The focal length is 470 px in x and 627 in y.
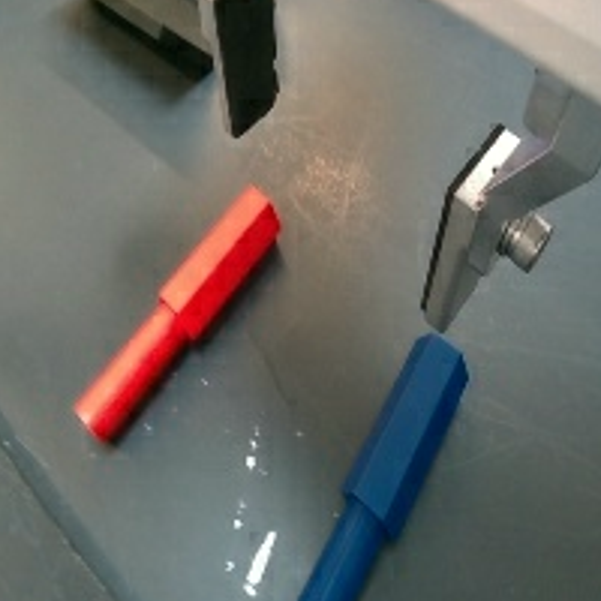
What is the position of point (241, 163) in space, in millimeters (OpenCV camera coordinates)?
(-30, -53, 243)

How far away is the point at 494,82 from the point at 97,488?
245 mm

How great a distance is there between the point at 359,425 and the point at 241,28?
11.6 centimetres

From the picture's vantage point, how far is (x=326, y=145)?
24.4 centimetres

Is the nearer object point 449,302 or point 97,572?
point 449,302

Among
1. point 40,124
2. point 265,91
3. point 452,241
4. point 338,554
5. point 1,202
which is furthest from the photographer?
point 40,124

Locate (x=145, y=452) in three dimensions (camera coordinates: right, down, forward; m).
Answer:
(-0.061, 0.045, 0.186)

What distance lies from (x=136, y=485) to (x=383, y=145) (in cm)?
16.6

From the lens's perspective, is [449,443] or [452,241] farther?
[449,443]

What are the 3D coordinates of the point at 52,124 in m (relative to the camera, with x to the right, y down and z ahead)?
(-0.141, -0.075, 0.267)

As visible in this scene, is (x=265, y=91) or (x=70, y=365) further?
(x=70, y=365)

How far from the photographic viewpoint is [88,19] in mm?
305

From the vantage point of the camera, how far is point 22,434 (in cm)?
19.4

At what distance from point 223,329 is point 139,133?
0.109 metres

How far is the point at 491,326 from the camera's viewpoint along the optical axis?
0.642 ft

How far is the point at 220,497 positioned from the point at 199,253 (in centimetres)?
7.4

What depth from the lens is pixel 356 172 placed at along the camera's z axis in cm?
23.5

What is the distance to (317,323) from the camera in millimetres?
203

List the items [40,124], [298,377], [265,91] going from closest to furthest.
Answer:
[265,91], [298,377], [40,124]

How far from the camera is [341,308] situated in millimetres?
205

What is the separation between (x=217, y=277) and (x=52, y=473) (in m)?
0.086

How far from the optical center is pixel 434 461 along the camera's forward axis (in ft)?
0.576

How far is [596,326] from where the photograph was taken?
7.55 inches
